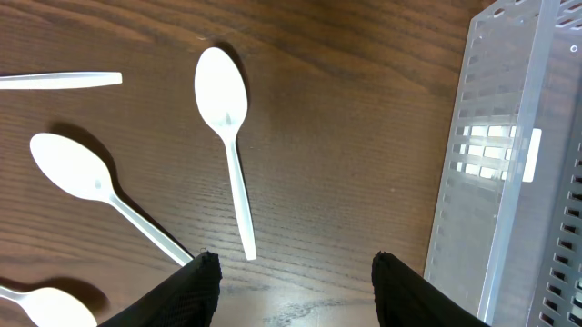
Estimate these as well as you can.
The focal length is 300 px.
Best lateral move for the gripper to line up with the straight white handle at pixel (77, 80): left.
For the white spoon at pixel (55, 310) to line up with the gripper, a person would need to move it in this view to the right.
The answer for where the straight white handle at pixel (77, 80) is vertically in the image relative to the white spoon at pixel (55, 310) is up.
